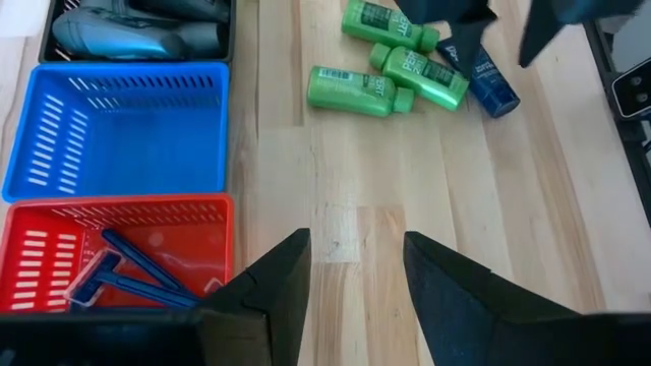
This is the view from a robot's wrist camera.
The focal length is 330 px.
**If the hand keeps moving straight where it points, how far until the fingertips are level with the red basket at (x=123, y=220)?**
140 millimeters

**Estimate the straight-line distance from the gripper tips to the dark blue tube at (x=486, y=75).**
280 millimeters

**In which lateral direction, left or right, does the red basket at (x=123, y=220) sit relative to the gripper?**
left

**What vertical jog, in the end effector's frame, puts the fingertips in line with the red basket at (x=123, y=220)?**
60 millimeters down

